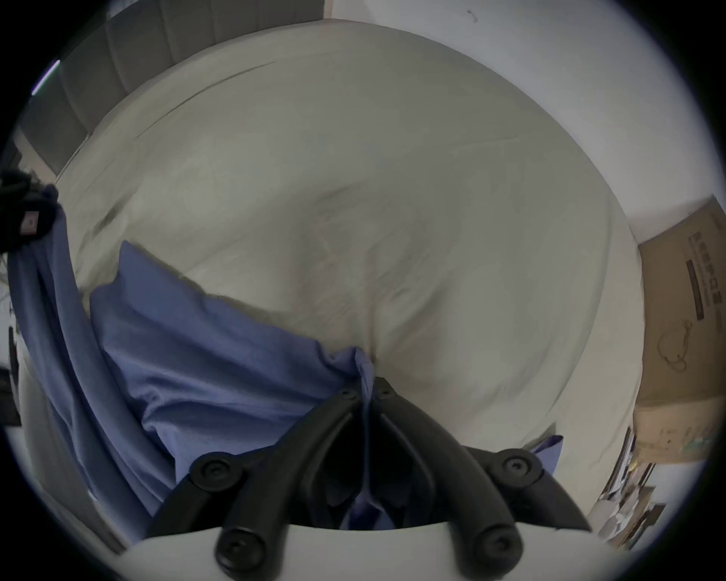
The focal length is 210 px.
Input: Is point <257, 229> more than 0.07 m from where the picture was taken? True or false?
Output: true
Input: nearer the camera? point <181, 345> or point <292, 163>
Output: point <181, 345>
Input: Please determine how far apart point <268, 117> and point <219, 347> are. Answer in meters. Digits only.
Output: 0.170
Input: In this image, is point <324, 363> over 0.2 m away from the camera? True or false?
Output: false
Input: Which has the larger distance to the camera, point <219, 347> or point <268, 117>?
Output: point <268, 117>
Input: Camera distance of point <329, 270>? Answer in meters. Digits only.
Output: 0.107
